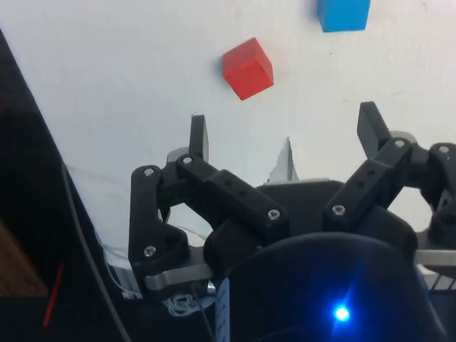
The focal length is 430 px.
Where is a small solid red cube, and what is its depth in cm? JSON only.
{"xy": [247, 67], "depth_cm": 53.5}
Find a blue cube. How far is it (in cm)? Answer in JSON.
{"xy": [339, 14], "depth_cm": 49.3}
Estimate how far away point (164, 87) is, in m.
0.625
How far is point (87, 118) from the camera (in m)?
0.667
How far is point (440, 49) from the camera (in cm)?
57.8
